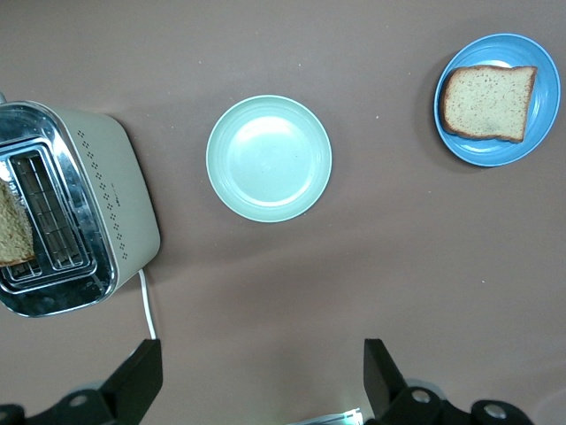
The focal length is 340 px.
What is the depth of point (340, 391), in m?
0.654
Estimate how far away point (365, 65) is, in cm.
53.7
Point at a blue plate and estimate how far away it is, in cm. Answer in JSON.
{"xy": [495, 152], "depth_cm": 55.9}
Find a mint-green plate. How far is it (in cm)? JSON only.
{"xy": [269, 158], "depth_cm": 55.8}
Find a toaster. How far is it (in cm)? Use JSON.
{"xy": [115, 204], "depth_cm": 44.1}
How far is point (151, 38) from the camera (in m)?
0.522
